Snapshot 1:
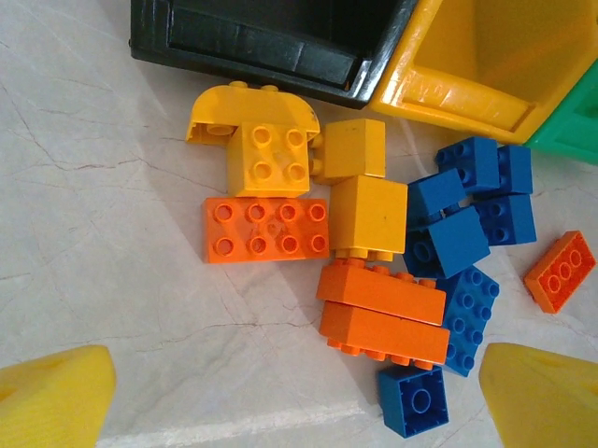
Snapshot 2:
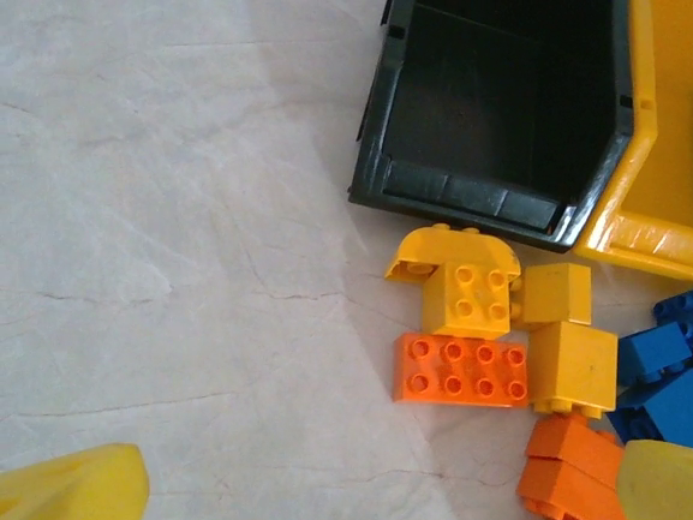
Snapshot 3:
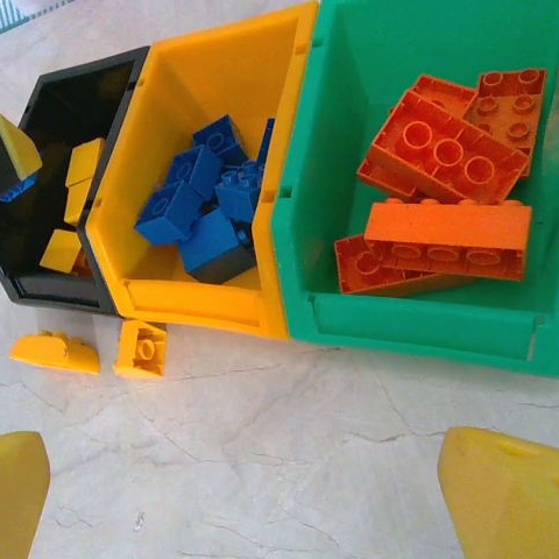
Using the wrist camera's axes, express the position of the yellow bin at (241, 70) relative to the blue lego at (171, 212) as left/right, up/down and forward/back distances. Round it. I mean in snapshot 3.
right by 4 centimeters, then up by 9 centimeters, then forward by 2 centimeters
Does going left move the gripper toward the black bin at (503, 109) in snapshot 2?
no
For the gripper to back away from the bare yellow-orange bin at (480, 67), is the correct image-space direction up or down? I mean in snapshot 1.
down
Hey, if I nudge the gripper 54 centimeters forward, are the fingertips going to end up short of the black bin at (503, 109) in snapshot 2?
no
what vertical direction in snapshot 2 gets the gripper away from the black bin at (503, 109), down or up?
down
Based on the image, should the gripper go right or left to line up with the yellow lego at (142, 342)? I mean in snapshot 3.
left
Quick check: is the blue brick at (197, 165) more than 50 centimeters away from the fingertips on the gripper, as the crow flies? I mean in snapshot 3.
no
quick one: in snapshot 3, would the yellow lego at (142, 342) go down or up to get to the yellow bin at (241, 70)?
up
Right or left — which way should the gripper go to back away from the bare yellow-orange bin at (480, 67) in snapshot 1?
left
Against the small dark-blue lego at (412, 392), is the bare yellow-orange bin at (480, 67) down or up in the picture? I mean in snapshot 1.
up
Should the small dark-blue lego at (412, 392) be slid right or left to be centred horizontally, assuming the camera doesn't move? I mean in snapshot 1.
left
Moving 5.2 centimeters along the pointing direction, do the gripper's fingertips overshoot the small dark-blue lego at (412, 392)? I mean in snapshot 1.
no
